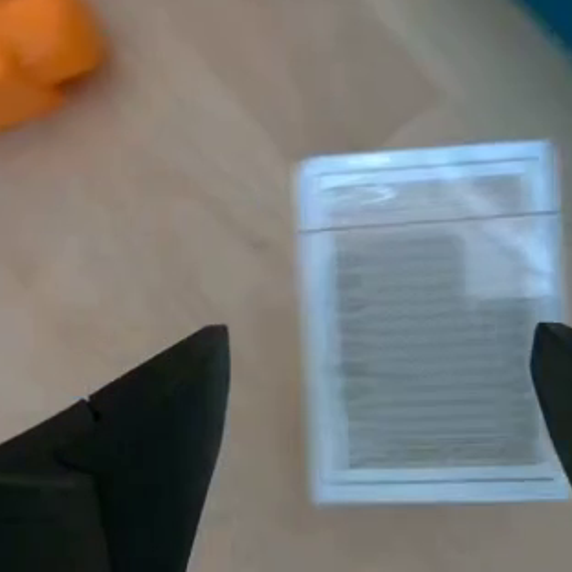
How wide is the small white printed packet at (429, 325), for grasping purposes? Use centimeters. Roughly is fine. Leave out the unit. 7
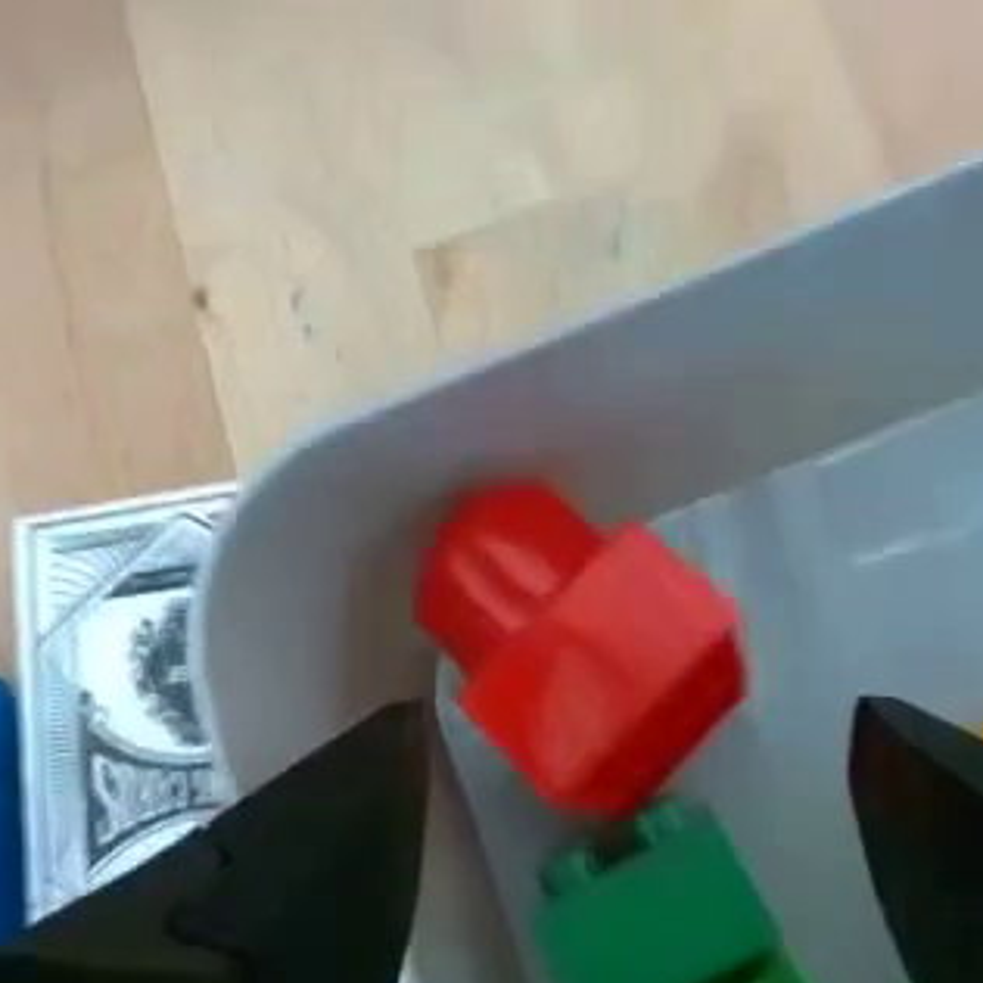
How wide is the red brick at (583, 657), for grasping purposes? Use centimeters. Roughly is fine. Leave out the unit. 3
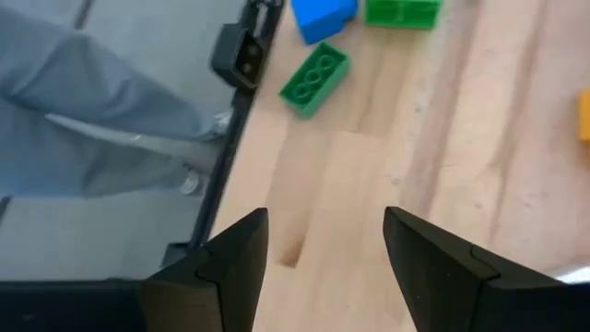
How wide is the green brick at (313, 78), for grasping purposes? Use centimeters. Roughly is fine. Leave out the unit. 4
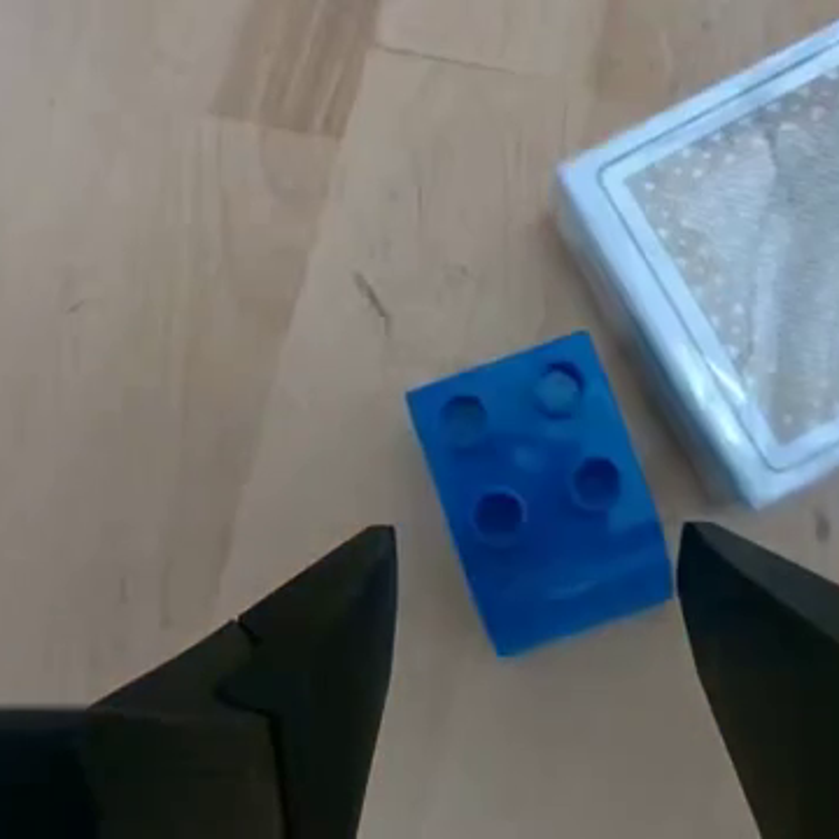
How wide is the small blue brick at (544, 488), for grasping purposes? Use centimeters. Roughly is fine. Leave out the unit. 3
